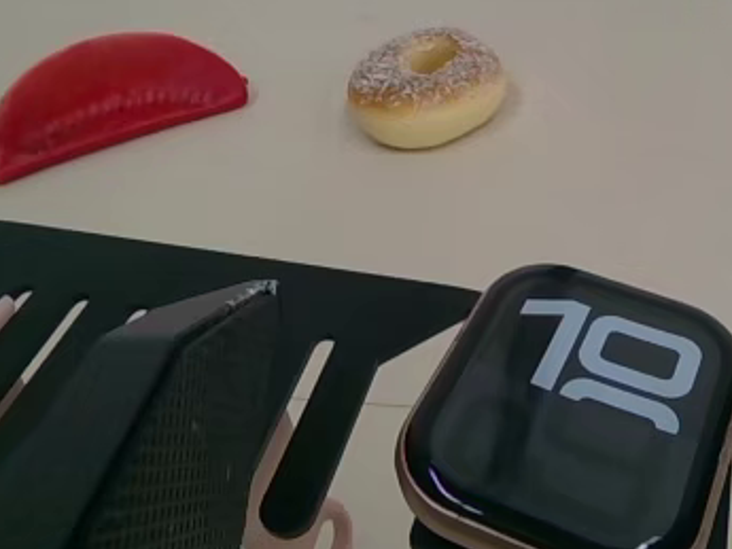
Looking at this photo, what's the depth of pixel (x=459, y=471)? Answer in a sentence.
=> It's roughly 95 millimeters from the lens.
Check: pixel (x=497, y=77) nearer than 800 millimeters to camera?
=> Yes
Give the range difference of pixel (x=544, y=90) relative to pixel (x=658, y=310). Answer in a sentence.
=> The gap is 358 millimeters.
Pixel (x=478, y=403) vs pixel (x=26, y=176), which is nearer the lens? Tell me briefly.
=> Pixel (x=478, y=403), by the look of it.
